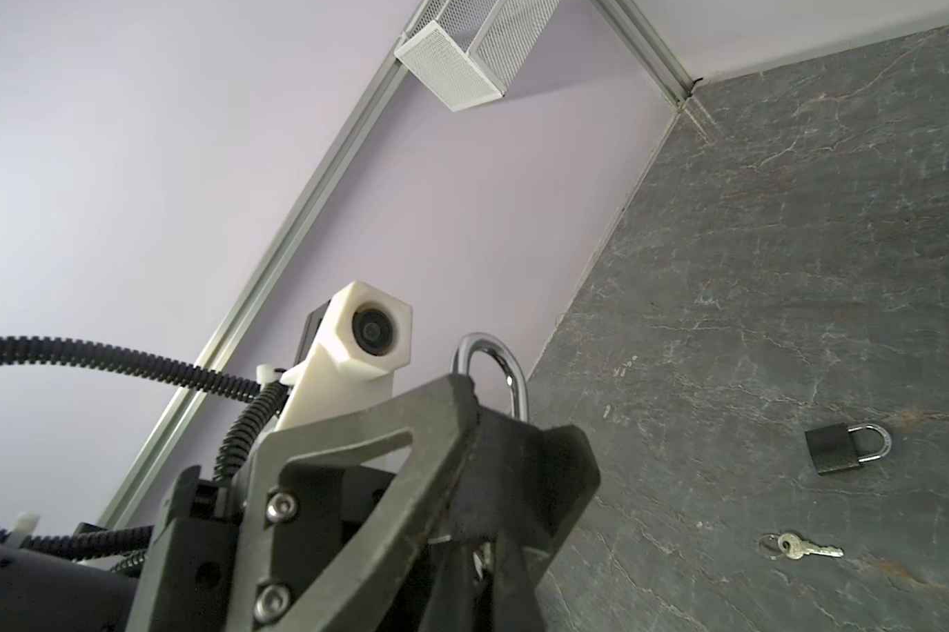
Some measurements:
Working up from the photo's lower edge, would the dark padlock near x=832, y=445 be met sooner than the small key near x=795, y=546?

no

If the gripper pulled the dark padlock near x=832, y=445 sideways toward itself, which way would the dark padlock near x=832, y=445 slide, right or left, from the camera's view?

left

